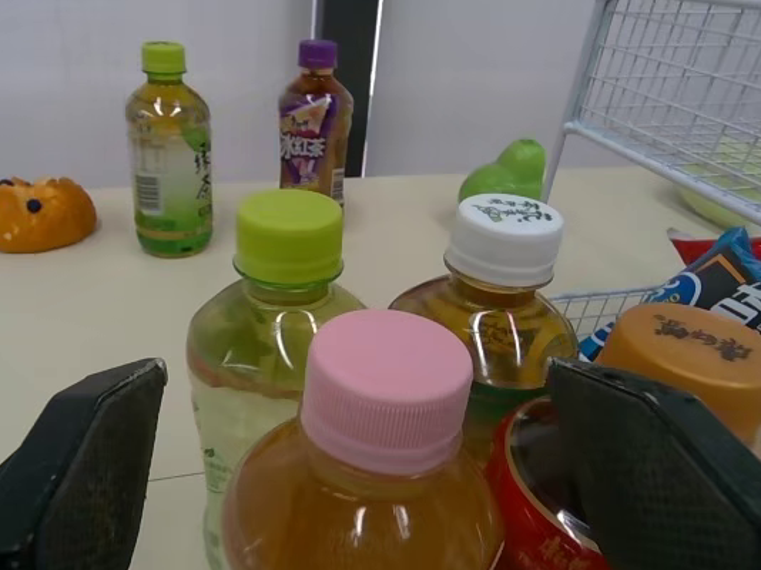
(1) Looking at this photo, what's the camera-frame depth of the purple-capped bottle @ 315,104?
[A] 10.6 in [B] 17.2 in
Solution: [B] 17.2 in
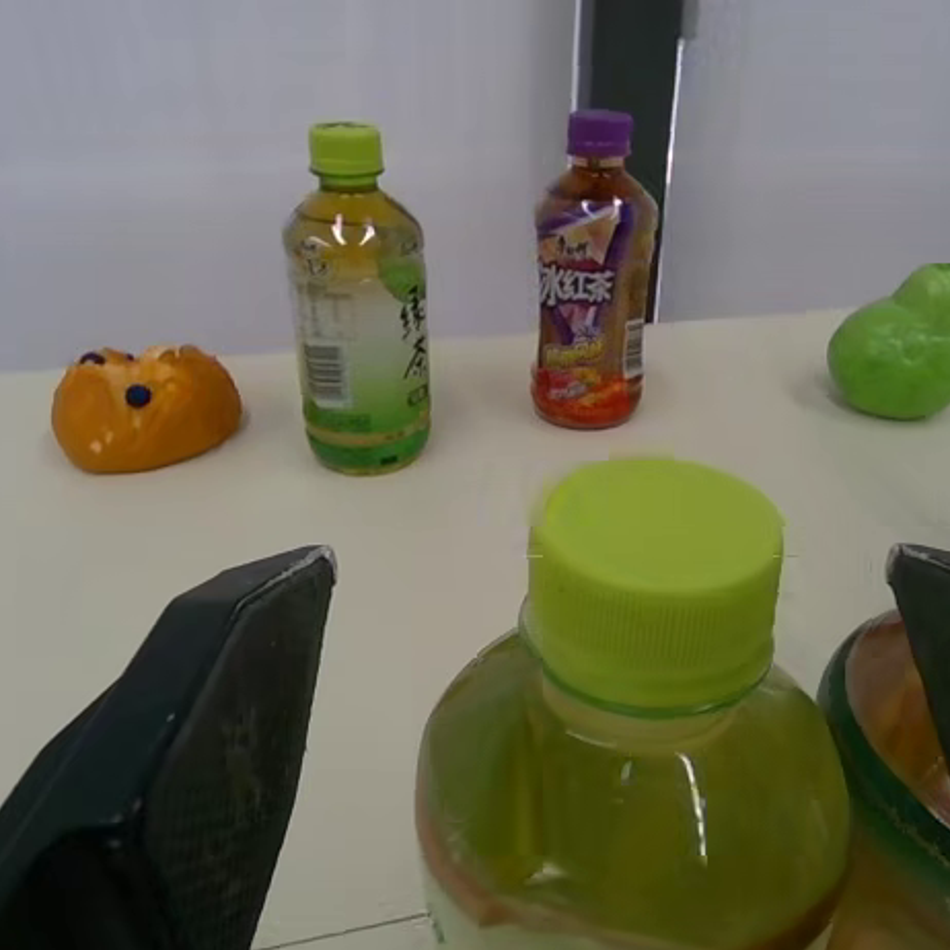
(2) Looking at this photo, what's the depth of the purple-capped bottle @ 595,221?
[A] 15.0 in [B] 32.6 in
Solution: [A] 15.0 in
